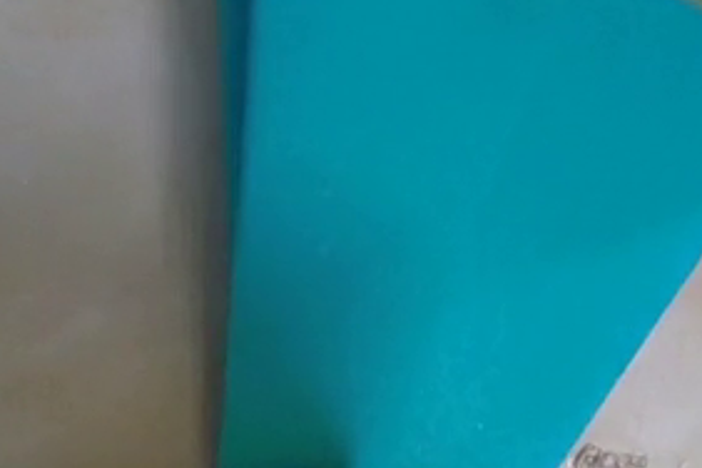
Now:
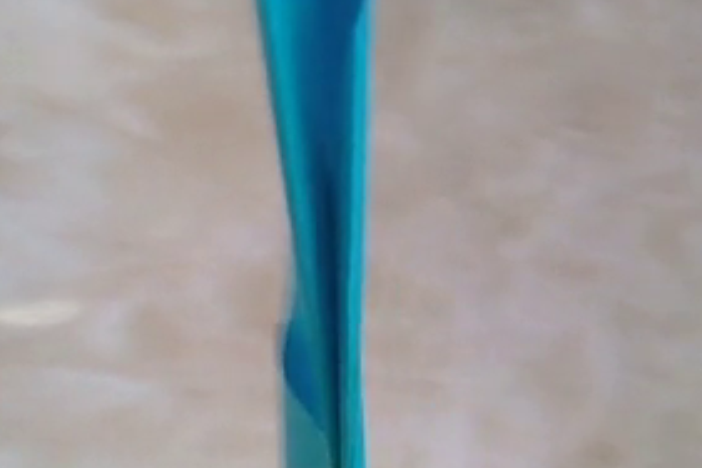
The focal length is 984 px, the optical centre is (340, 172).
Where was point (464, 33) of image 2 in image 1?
out of view
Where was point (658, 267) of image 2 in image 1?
out of view
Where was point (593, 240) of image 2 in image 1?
out of view
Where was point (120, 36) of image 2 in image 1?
out of view
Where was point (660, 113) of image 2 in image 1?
out of view
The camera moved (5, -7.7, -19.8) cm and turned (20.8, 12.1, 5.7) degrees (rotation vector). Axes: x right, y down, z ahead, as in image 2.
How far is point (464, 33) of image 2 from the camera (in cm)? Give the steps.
Same point in image 1: out of view, so can't triangulate
Depth by eye ≈ 43.0 cm
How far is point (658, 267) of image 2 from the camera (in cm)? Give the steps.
Same point in image 1: out of view, so can't triangulate
Depth by eye ≈ 50.8 cm
